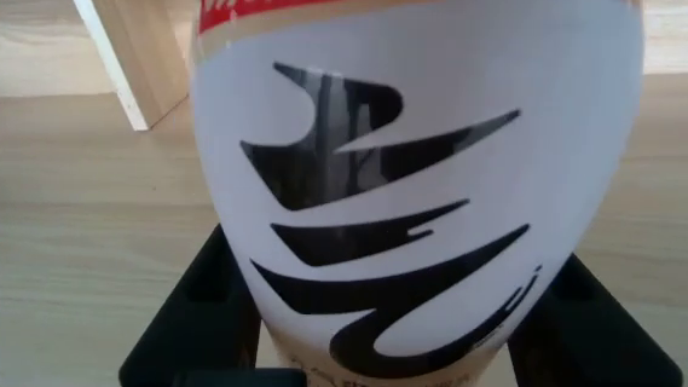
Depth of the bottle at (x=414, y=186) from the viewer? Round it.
roughly 6 cm
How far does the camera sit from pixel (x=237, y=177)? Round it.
roughly 6 cm
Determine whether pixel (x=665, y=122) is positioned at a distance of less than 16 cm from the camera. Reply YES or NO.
NO
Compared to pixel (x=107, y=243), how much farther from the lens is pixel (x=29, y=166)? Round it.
roughly 11 cm
